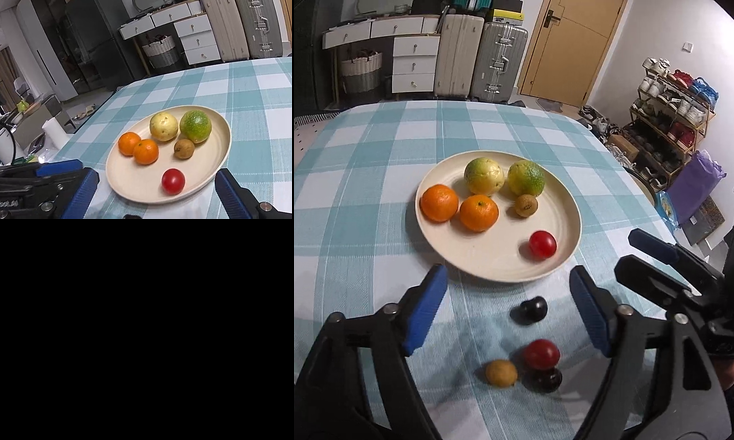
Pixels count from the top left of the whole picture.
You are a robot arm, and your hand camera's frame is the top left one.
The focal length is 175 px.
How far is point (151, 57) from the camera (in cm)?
179.8
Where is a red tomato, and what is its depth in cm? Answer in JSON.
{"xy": [173, 181], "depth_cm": 19.5}
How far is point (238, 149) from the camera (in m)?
0.22
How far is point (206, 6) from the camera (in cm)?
124.4
